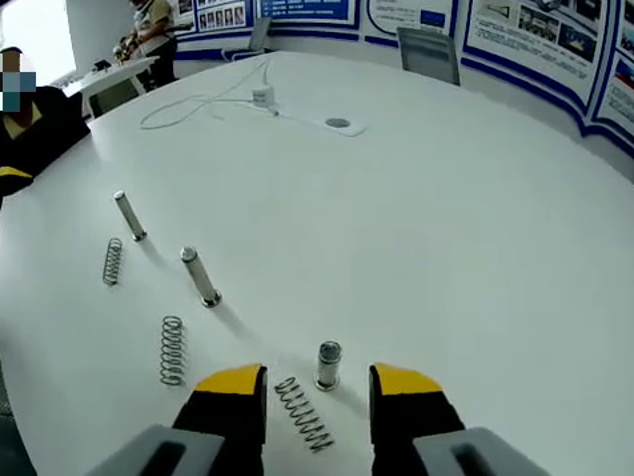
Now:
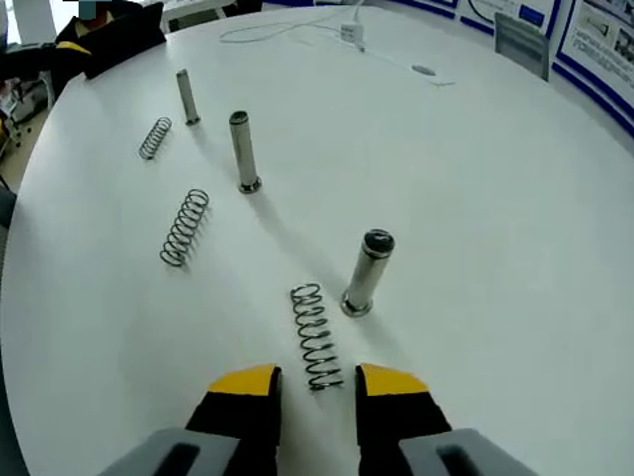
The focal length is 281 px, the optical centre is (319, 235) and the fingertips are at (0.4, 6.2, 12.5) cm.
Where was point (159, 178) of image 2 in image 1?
[128, 302]
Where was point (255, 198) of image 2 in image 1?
[218, 309]
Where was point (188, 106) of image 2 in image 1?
[132, 223]
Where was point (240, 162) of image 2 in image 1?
[198, 284]
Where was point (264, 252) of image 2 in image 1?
[242, 358]
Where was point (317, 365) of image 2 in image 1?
[310, 434]
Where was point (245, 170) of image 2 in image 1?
[204, 289]
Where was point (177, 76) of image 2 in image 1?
[117, 198]
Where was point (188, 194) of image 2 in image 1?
[163, 321]
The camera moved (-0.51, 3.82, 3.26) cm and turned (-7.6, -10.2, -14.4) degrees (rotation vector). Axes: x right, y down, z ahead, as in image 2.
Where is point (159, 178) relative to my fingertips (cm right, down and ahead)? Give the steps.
Same point in image 1: (128, 302)
Lens distortion: too large to triangulate
Estimated depth ≈ 19.7 cm
Right of the camera ≈ -12.9 cm
Down from the camera ≈ -4.7 cm
From the fingertips = (right, down, depth) - fingertips = (-12.9, -4.7, 19.7) - (0.4, 6.2, 12.5) = (-13.3, -10.9, 7.2) cm
Is that point where the fingertips would close? no
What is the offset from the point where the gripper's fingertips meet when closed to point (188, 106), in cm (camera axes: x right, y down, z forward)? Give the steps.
Same point in image 1: (132, 223)
Lens distortion: too large to triangulate
Estimated depth ≈ 22.8 cm
Right of the camera ≈ -12.6 cm
Down from the camera ≈ -12.5 cm
From the fingertips = (right, down, depth) - fingertips = (-12.6, -12.5, 22.8) - (0.4, 6.2, 12.5) = (-13.0, -18.7, 10.3) cm
Is that point where the fingertips would close? no
